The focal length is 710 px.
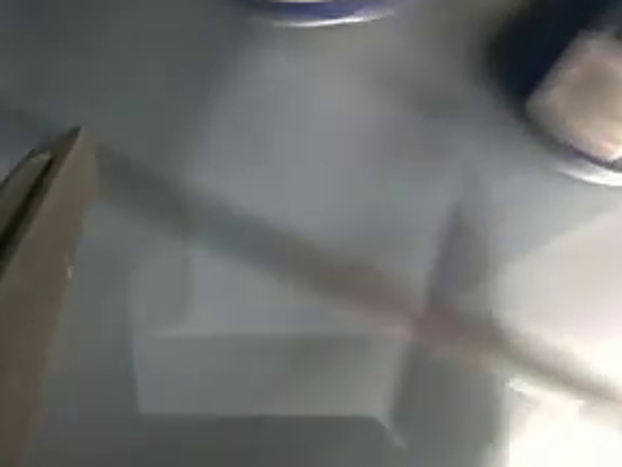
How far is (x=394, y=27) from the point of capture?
204mm

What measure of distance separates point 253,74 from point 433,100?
51 millimetres

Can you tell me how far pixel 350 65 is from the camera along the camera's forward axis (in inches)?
7.85

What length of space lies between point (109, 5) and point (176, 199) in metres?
0.065

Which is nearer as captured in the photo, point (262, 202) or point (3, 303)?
point (3, 303)

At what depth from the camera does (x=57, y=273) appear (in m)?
0.107

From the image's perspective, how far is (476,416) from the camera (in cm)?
17.1

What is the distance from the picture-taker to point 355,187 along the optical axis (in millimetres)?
188

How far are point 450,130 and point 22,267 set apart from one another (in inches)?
5.09

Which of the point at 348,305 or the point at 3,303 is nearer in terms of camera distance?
the point at 3,303

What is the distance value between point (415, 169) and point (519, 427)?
6.9cm

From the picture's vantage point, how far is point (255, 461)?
0.544ft

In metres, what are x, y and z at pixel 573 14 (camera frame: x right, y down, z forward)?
(0.060, -0.050, 0.157)

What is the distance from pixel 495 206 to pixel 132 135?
9.9 cm

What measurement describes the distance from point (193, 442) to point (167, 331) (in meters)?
0.026

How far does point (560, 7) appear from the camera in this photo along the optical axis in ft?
0.531

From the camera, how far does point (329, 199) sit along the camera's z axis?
0.187m

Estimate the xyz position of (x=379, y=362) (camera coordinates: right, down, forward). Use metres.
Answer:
(0.016, 0.031, 0.174)

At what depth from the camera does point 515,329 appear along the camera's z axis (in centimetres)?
17.7

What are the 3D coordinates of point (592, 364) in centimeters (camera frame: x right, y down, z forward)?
(6.9, 3.2, 17.6)
